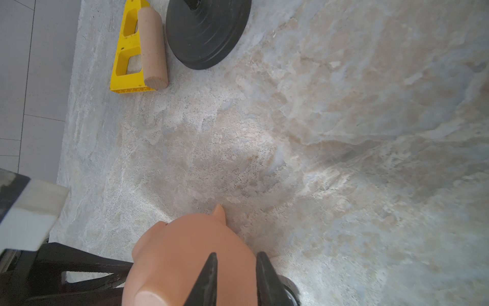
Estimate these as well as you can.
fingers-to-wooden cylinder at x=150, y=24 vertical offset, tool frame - Up: 139 mm.
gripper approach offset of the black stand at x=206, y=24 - 177 mm.
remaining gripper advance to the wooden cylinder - 218 mm.
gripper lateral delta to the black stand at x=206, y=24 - Left: 36 mm.
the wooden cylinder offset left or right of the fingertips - Left: 118 mm.
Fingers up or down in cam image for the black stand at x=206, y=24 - Up.
